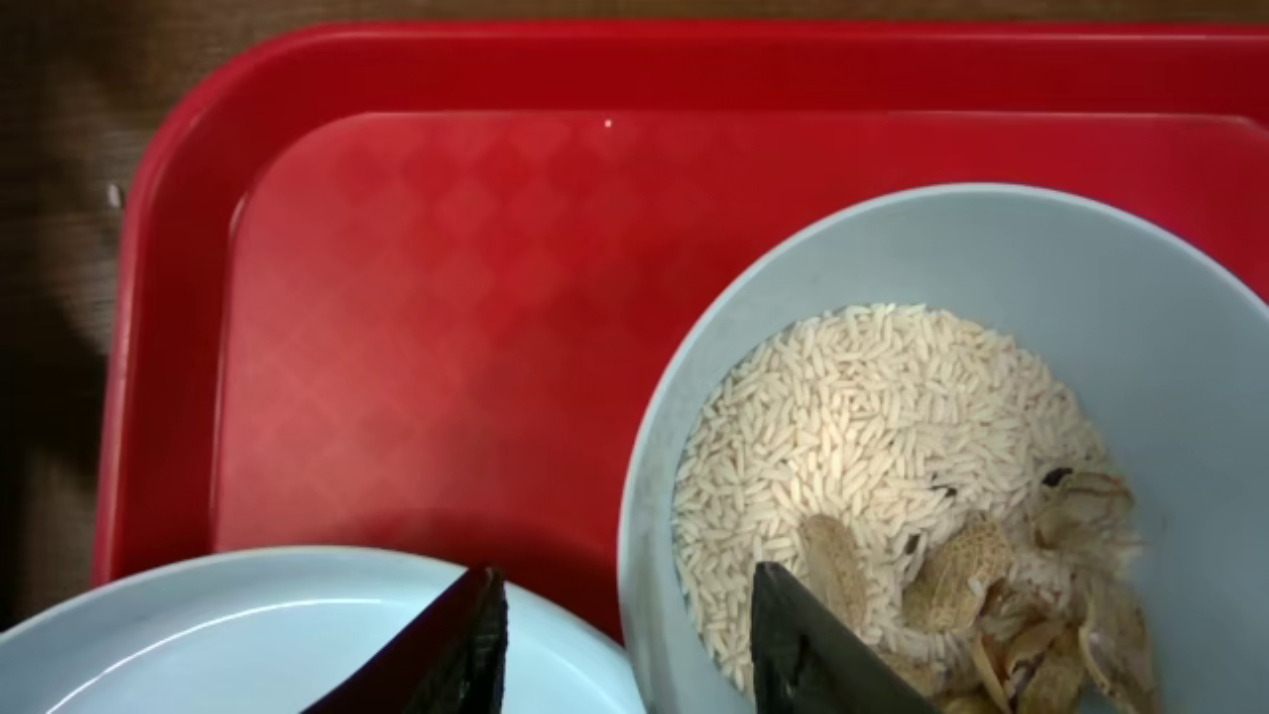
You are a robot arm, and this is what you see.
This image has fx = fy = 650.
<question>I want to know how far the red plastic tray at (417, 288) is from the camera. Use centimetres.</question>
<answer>15.2</answer>
